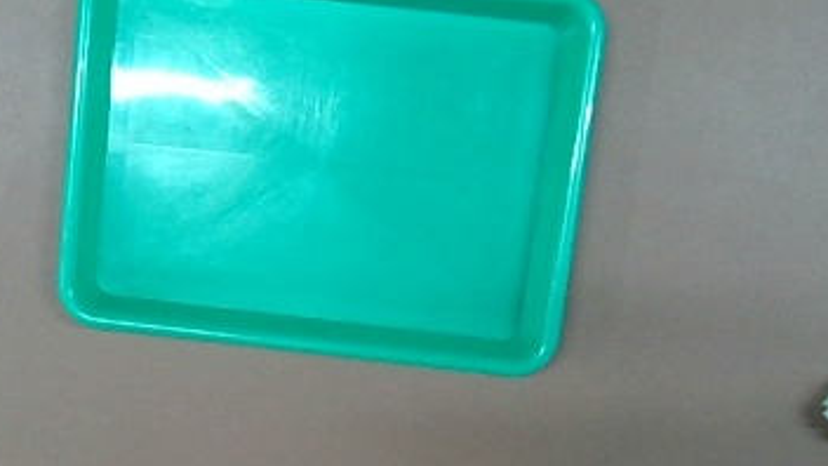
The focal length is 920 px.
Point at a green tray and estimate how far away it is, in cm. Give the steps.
Position in the image: (328, 156)
Edges: (73, 132), (580, 184)
Apparent span = sqrt((580 - 73)^2 + (184 - 132)^2) = 510 px
Physical span: about 33.5 cm
Distance from the camera = focal length * physical span / apparent span = 920 * 33.5 / 510 = 60.4 cm
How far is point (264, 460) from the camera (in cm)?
65.1
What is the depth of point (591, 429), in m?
0.638
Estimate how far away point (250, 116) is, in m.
0.615
